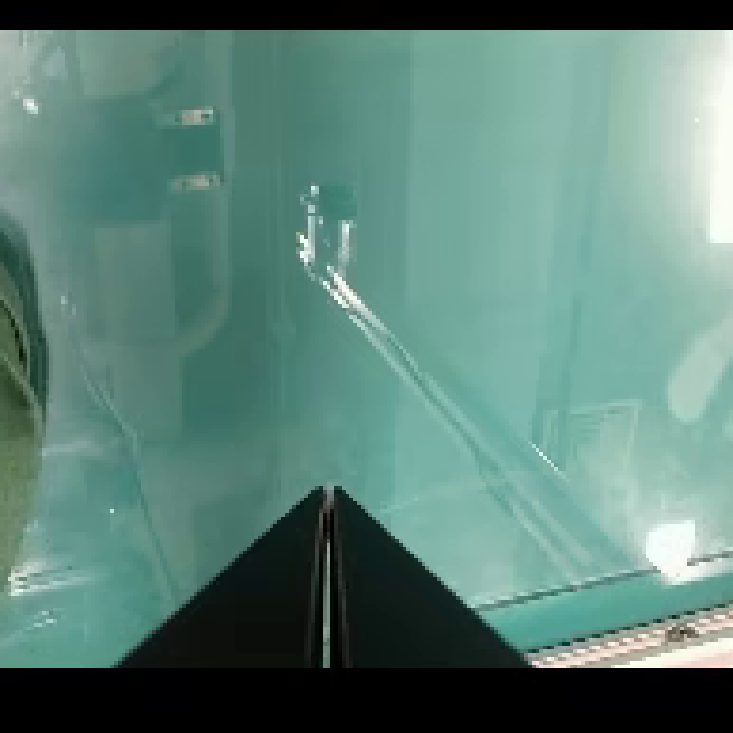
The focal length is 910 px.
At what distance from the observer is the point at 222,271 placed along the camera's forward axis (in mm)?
274

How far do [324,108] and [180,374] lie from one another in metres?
0.093

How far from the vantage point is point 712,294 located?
33.7 cm

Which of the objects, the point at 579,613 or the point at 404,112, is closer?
the point at 404,112

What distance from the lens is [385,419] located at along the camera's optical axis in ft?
1.039

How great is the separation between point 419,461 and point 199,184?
5.08 inches

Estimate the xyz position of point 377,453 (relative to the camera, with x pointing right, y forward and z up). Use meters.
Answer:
(0.004, 0.322, -0.031)

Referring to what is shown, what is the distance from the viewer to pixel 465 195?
0.949 ft

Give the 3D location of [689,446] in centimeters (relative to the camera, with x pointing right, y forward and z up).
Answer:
(12.8, 36.7, -3.2)

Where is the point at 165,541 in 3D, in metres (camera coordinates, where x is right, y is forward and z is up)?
(-0.069, 0.310, -0.060)

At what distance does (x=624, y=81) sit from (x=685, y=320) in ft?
0.312

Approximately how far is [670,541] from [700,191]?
0.152 metres

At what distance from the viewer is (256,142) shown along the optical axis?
261 mm

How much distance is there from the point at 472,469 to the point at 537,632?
95 mm

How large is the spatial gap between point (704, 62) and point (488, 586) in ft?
0.679

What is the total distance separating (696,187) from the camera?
31.5cm

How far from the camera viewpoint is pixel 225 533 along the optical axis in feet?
1.038

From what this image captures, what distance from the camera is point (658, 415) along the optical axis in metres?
0.355

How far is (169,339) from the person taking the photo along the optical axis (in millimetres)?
279

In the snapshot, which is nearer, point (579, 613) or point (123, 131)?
point (123, 131)
